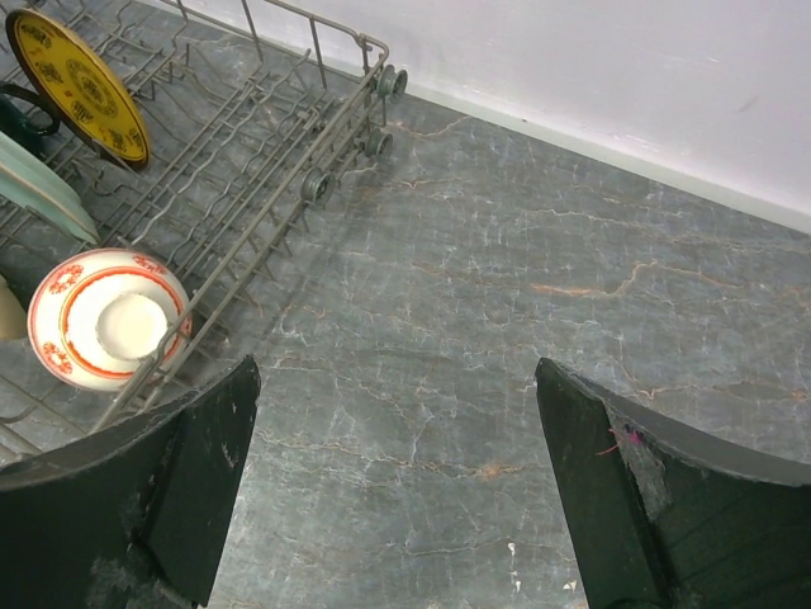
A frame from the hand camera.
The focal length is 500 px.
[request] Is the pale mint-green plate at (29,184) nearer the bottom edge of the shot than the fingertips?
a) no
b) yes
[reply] a
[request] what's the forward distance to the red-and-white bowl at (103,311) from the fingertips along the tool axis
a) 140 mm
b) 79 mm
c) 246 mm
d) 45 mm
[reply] a
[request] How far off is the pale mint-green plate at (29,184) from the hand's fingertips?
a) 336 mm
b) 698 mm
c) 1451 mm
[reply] a
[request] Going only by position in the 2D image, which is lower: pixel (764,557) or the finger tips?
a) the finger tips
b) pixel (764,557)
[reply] b
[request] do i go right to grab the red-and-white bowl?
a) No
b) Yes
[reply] a
